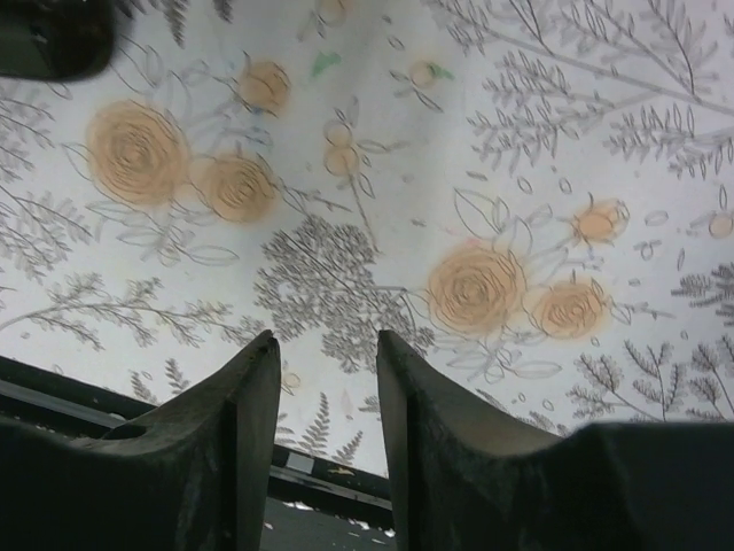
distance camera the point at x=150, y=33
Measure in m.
Roughly 0.172 meters from the viewpoint.
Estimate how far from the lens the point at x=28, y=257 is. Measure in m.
Its depth is about 0.201 meters.
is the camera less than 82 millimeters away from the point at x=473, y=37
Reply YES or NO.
NO
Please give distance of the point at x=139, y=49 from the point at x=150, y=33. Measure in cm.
0.7 centimeters
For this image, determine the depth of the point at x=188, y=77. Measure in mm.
Estimated at 177 millimeters.
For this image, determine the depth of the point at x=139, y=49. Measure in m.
It's roughly 0.173 meters from the lens.
